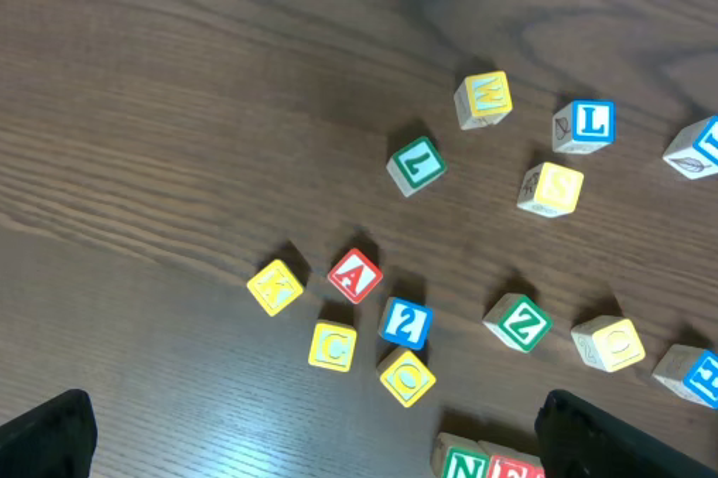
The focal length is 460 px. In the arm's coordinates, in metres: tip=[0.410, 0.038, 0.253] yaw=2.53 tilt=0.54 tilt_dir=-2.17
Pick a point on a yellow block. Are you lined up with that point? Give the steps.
Yellow block: at (334, 340)
Spot straight below the gripper: (311, 328)
Gap right in the image ≈ 0.016 m
Gap up in the image ≈ -0.006 m
Image right, in the arm's axes = (cos(yaw), sin(yaw)) = (cos(2.53), sin(2.53)) = (-0.819, 0.574)
Image up, in the arm's axes = (-sin(yaw), cos(yaw)) = (-0.574, -0.819)
Move = gap right · image right + gap up · image up = 0.016 · (-0.819, 0.574) + (-0.006) · (-0.574, -0.819) = (-0.010, 0.014) m
Goal = tip + move = (0.410, 0.038) + (-0.010, 0.014) = (0.400, 0.052) m
Length of the move = √((-0.010)² + 0.014²) = 0.017 m
Lined up (within 0.02 m)? 0.017 < 0.02, so yes
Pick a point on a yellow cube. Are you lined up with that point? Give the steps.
Yellow cube: at (274, 287)
Spot straight below the gripper: (311, 328)
Gap right in the image ≈ -0.026 m
Gap up in the image ≈ 0.030 m
Image right, in the arm's axes = (cos(yaw), sin(yaw)) = (cos(2.53), sin(2.53)) = (-0.819, 0.574)
Image up, in the arm's axes = (-sin(yaw), cos(yaw)) = (-0.574, -0.819)
Move = gap right · image right + gap up · image up = -0.026 · (-0.819, 0.574) + 0.030 · (-0.574, -0.819) = (0.004, -0.039) m
Goal = tip + move = (0.410, 0.038) + (0.004, -0.039) = (0.414, -0.001) m
Length of the move = √(0.004² + (-0.039)²) = 0.039 m
Lined up (within 0.02 m)? 0.039 ≥ 0.02, so no
